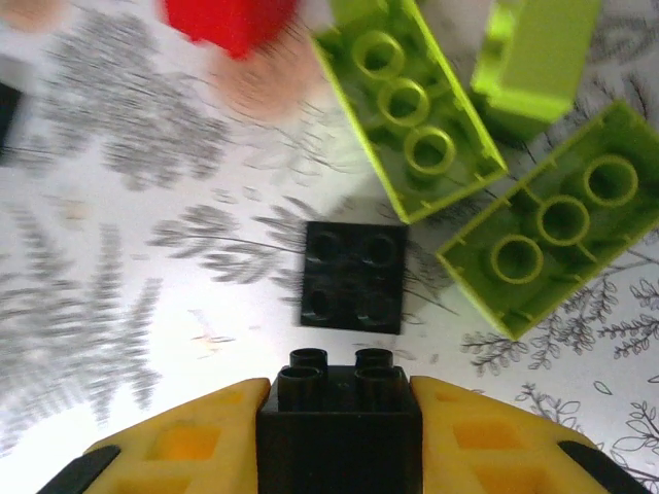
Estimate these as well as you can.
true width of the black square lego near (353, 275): 2.9 centimeters.
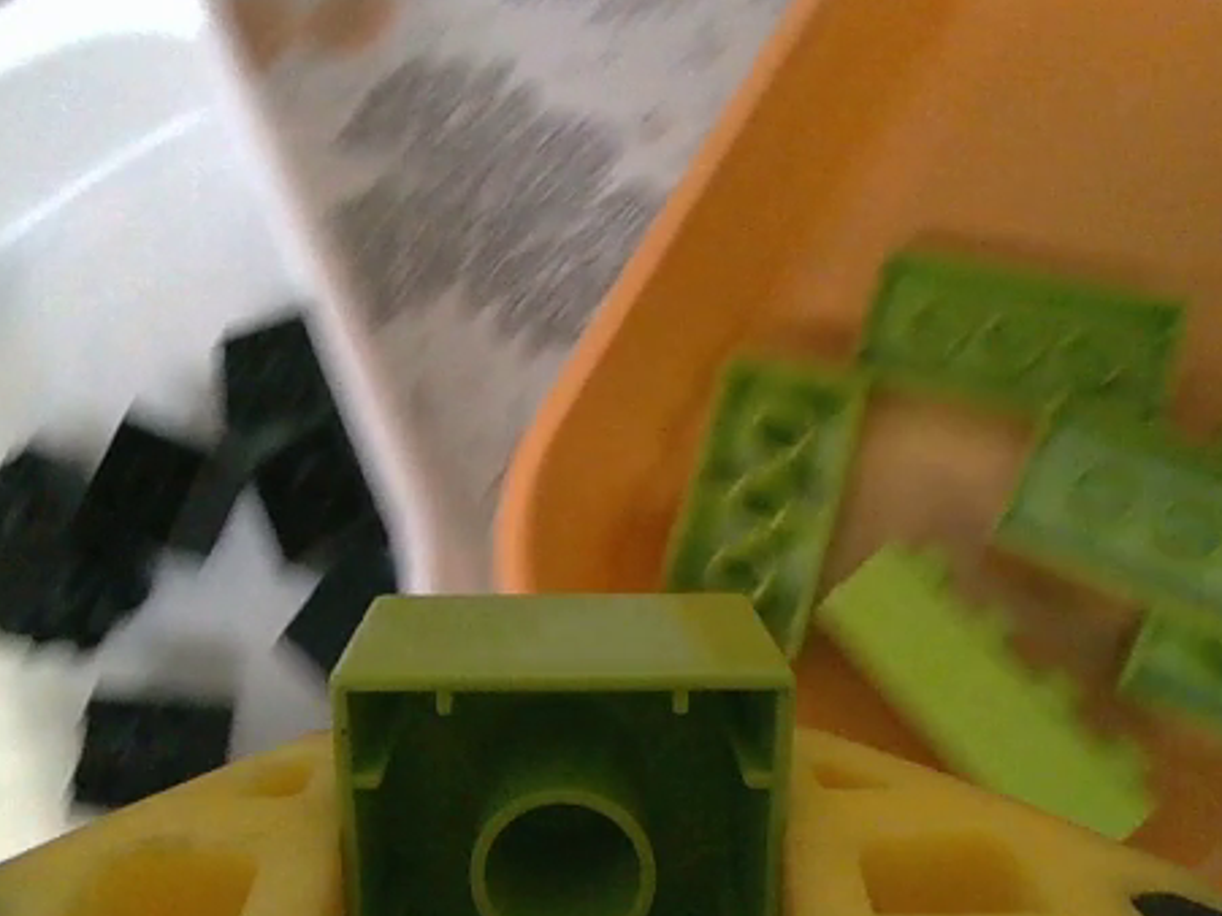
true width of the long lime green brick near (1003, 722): 2.3 centimeters.
